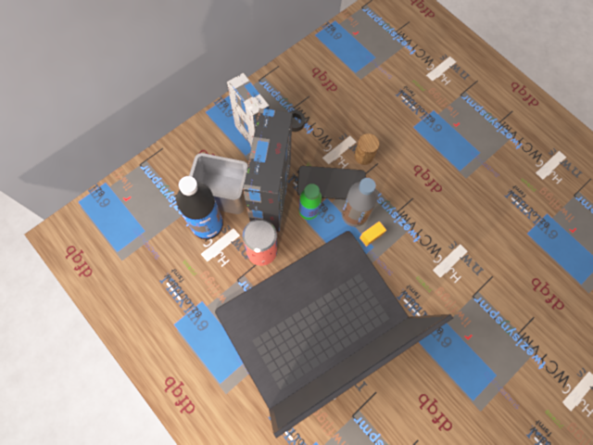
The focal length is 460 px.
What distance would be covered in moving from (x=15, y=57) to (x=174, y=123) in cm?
56.6

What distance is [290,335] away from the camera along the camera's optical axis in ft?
3.031

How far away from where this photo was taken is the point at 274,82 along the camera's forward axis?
113.2 centimetres

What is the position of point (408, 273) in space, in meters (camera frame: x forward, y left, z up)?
(0.985, -0.242, -0.111)

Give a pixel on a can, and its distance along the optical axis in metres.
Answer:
(260,242), 0.872 metres

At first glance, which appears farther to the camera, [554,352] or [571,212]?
[571,212]

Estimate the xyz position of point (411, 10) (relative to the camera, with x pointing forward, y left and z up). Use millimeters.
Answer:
(1218, -309, 566)

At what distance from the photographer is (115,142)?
51.13 inches

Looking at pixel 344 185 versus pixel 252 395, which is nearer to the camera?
pixel 252 395

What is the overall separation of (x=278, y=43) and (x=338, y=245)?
828 millimetres

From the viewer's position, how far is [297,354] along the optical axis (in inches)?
35.91

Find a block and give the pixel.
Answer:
(372,234)

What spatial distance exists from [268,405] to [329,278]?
279 mm

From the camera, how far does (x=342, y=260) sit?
978mm

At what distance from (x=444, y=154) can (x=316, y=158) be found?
0.305 metres

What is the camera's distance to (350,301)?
0.949m

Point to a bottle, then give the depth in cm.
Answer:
(309, 202), 93.3 cm

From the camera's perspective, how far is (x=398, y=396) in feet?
2.968

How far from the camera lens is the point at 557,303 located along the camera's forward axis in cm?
97.4

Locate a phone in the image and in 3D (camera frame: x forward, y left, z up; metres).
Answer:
(329,180), at (1.042, -0.075, 0.097)

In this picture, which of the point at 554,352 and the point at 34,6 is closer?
the point at 34,6
